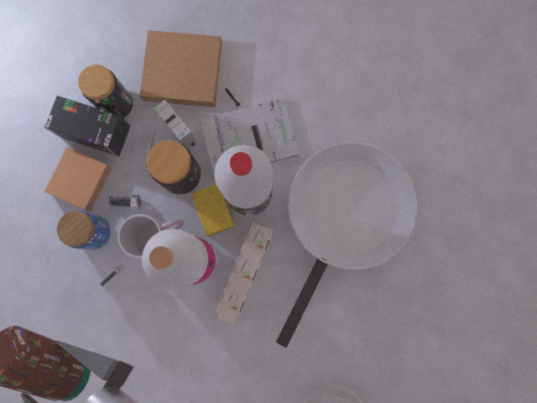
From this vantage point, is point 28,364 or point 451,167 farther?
point 451,167

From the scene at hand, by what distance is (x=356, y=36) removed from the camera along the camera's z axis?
103.3 centimetres

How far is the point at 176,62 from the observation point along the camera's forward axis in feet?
3.26

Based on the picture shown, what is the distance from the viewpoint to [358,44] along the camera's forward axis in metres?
1.03

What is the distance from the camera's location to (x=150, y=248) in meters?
0.72

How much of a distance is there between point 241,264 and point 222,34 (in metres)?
0.47

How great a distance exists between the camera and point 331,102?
101.5 cm

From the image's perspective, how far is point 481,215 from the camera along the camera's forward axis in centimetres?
98.5

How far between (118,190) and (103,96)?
0.638ft

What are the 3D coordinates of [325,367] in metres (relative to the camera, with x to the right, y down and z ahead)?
(0.106, 0.311, 0.949)

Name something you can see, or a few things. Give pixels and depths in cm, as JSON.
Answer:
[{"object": "bolt", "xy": [127, 201], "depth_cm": 96.7}]

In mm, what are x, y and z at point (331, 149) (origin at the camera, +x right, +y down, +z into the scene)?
(121, -98, 965)

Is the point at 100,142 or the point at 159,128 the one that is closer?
the point at 100,142

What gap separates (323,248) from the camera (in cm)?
97.1

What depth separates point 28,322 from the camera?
3.152ft

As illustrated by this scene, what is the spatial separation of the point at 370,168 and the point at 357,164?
0.084 ft

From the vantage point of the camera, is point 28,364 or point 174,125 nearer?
point 28,364

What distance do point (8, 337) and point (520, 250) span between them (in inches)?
34.82
